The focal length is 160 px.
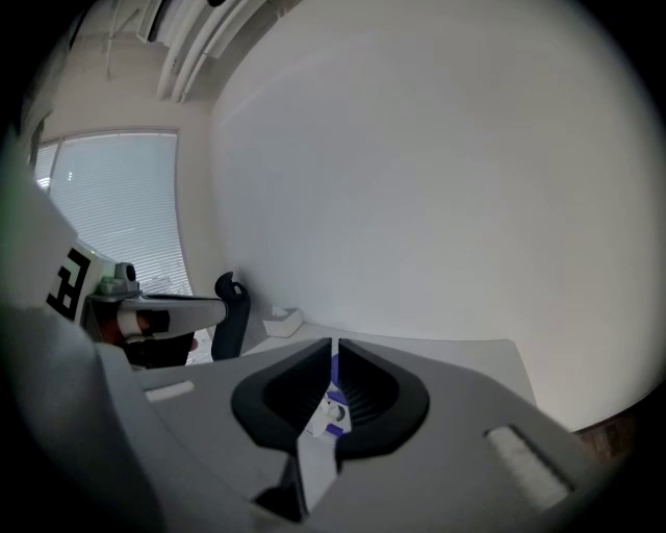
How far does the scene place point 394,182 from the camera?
1.094 ft

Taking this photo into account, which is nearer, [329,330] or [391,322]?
[391,322]

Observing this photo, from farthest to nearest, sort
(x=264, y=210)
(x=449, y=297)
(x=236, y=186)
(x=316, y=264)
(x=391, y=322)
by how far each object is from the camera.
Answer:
(x=236, y=186) → (x=264, y=210) → (x=316, y=264) → (x=391, y=322) → (x=449, y=297)

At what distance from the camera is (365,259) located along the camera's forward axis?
0.423 m

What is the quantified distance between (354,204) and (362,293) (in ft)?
0.827

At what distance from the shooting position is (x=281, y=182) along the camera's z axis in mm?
535

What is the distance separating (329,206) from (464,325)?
48.5 centimetres

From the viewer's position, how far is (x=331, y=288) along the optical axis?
51.6cm

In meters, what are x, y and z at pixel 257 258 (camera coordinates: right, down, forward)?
(-0.385, -0.022, 0.724)

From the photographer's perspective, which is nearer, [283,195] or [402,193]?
[402,193]

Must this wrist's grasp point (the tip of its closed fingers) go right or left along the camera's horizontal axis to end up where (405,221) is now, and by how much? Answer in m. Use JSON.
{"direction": "right", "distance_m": 0.169}

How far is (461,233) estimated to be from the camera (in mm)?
281

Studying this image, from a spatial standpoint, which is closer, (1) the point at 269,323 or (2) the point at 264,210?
(1) the point at 269,323

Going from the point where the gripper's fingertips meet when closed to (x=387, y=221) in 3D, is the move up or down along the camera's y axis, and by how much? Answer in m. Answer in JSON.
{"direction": "up", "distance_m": 0.155}

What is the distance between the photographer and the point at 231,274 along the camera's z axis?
77.9cm

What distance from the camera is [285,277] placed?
63.5 cm

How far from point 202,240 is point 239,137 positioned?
755mm

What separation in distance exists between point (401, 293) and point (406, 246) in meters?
0.123

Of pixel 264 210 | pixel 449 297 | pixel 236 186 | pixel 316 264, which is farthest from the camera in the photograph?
pixel 236 186

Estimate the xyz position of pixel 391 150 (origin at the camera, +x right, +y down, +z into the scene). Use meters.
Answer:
(0.133, -0.268, 0.315)

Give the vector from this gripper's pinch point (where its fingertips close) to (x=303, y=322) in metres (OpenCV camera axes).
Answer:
(-0.131, 0.198, 0.530)

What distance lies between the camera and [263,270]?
0.714 meters

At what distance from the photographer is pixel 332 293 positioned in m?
0.519

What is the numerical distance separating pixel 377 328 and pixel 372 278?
16.5 cm

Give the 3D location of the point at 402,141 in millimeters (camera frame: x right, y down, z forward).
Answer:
(154, -284, 296)

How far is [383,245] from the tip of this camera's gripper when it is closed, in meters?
0.323

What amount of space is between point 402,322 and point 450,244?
241 millimetres
